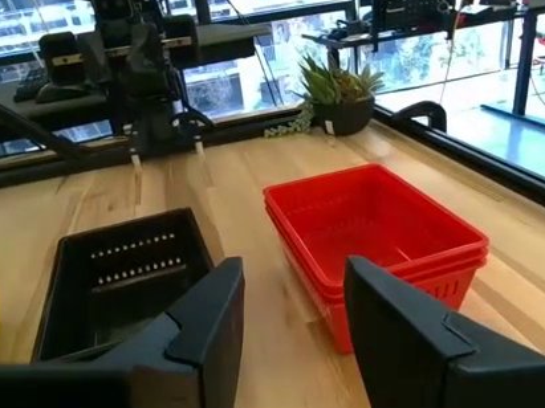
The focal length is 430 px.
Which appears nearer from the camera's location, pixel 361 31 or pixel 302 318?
pixel 302 318

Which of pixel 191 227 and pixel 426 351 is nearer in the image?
pixel 426 351

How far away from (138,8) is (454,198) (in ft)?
1.467

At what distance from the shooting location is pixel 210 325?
2.66 inches

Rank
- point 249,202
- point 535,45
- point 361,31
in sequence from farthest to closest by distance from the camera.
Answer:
point 535,45, point 361,31, point 249,202

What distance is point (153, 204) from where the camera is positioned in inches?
21.69

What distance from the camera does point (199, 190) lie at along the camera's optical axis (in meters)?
0.579

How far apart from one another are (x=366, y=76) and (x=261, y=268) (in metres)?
0.426

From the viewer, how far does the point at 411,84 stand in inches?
145.89

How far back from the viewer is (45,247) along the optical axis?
480 mm

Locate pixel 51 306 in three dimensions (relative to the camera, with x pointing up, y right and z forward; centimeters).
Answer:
(-6.9, -14.9, 28.1)

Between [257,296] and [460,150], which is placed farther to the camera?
[460,150]

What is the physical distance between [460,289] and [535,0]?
3542mm

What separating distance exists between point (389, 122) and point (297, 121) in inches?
6.10

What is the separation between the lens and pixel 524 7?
3.051 metres

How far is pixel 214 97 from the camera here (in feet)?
11.032

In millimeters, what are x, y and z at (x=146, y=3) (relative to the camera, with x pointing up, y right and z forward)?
(259, -163, 544)

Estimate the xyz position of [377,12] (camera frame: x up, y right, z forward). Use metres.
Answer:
(1.108, 0.602, 2.495)

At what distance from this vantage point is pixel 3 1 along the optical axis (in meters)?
2.862

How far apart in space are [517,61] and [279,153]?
11.430ft

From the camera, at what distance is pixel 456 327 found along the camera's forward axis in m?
0.070

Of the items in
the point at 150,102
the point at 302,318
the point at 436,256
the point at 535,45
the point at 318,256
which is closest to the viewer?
the point at 436,256

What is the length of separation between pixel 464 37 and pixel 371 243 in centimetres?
387.0
